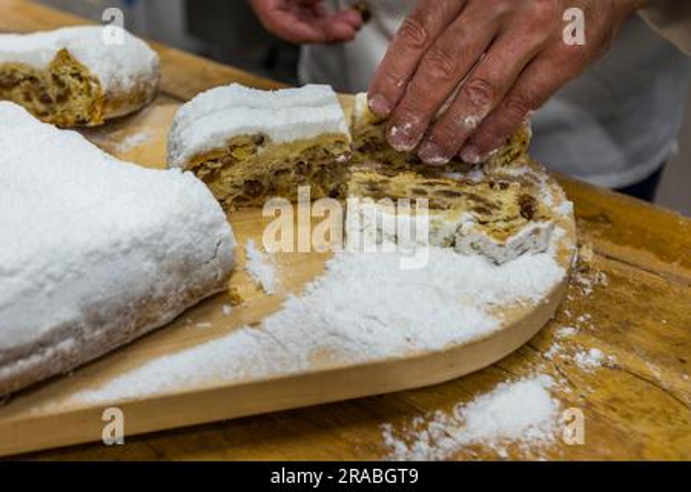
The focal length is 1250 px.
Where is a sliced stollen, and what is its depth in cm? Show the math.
Pixel: (447, 197)
Opposite edges: (349, 179), (555, 217)
Size in pixels = sqrt((555 - 349)^2 + (217 - 179)^2) = 209 px
Real size ≈ 12.0 cm
Distance from the camera = focal length * real size / size in pixels = 1250 * 12.0 / 209 = 71.8 cm
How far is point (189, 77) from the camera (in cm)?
91.6
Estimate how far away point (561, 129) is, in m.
0.88
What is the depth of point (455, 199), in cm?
71.4
